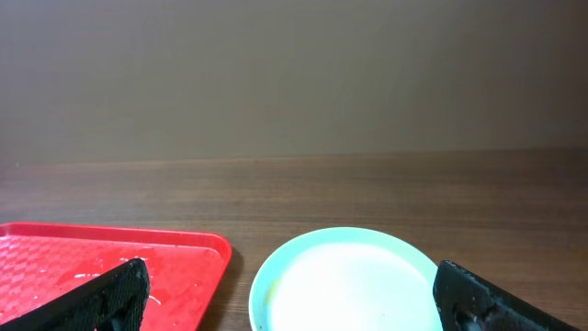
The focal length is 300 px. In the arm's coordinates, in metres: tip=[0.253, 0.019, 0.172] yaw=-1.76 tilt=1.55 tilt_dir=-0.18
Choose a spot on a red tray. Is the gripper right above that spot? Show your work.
Red tray: pixel (56, 256)
Going straight down, the gripper lands: below the picture
Offset right in the picture: about -0.329 m
Offset up in the picture: about 0.227 m
Picture right, in the arm's axes = (cos(yaw), sin(yaw)) = (cos(-1.76), sin(-1.76)) = (-0.188, -0.982)
Picture up, in the arm's axes = (-sin(yaw), cos(yaw)) = (0.982, -0.188)
Move = offset right * picture right + offset up * picture up = -0.329 * (-0.188, -0.982) + 0.227 * (0.982, -0.188) = (0.285, 0.280) m
Goal = tip + move = (0.253, 0.019) + (0.285, 0.280) = (0.538, 0.299) m
Distance to move = sqrt(0.285^2 + 0.280^2) = 0.400 m
Lined up (within 0.02 m)? 0.400 >= 0.02, so no
